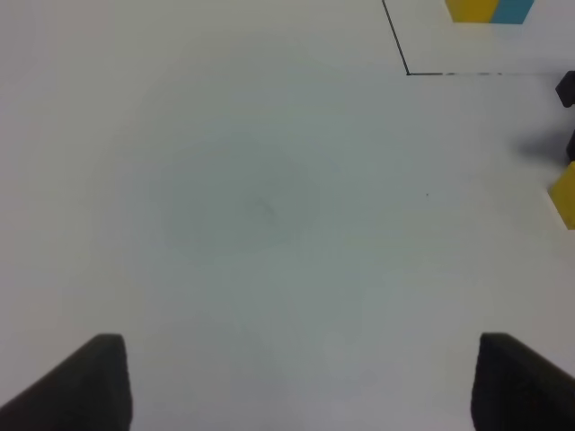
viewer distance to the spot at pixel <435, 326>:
377 mm
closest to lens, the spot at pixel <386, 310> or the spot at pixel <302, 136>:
the spot at pixel <386, 310>
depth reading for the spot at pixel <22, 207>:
407 mm
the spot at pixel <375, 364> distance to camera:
359 mm
